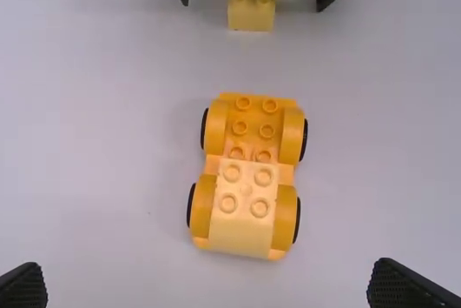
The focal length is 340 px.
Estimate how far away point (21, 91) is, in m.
0.246
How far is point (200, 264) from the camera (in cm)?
20.1
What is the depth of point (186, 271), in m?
0.200
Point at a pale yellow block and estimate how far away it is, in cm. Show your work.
Position in the image: (244, 207)
Opposite edges: (238, 253), (249, 162)
Size in the image = sqrt((249 - 238)^2 + (253 - 162)^2) = 92 px
Real size ≈ 4.7 cm
Depth = focal length * real size / size in the image = 340 * 4.7 / 92 = 17.4 cm
